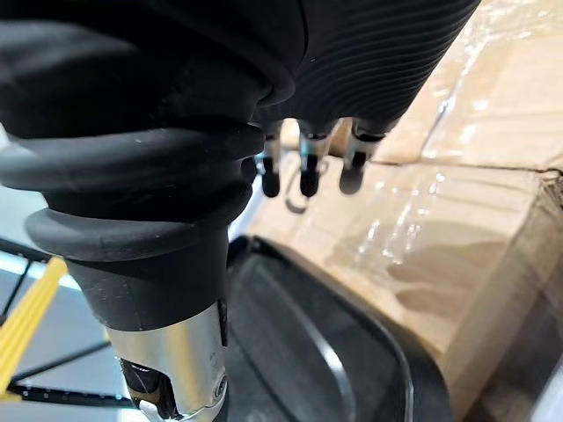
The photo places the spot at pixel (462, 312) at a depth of 150 mm.
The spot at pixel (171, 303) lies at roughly 68 mm from the camera.
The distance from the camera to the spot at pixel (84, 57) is 38 mm.
